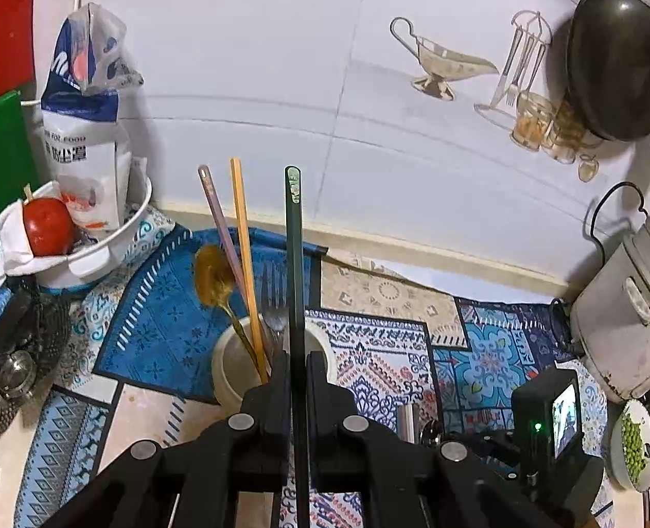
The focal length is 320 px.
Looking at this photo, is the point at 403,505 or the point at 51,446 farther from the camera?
the point at 51,446

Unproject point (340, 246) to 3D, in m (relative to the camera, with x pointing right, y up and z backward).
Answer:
(0.022, 0.024, -0.439)

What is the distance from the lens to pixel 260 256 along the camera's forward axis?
0.429m

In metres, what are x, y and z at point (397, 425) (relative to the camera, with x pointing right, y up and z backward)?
(0.078, -0.166, -0.292)

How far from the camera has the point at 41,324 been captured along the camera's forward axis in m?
0.233

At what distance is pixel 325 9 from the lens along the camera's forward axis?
247mm

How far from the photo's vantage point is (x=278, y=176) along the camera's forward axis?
391 mm

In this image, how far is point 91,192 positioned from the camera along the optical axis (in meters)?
0.235

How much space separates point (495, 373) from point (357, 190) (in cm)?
30.6

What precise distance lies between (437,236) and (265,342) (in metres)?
0.316

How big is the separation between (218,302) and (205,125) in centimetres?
24.0

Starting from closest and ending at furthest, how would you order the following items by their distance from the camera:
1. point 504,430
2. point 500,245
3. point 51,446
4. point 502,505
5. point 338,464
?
point 502,505 < point 338,464 < point 51,446 < point 504,430 < point 500,245

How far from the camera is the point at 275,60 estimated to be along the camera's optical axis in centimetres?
28.8

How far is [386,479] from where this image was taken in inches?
2.25

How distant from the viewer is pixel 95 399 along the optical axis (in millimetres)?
234

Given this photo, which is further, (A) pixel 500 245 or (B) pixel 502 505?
(A) pixel 500 245

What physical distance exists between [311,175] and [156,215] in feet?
0.645

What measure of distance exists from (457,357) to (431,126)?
0.289m

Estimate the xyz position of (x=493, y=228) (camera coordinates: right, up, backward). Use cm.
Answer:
(26.0, 5.6, -43.5)

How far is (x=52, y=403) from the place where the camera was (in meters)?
0.211

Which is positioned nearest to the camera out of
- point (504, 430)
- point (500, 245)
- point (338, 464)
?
point (338, 464)

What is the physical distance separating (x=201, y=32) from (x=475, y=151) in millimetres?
352
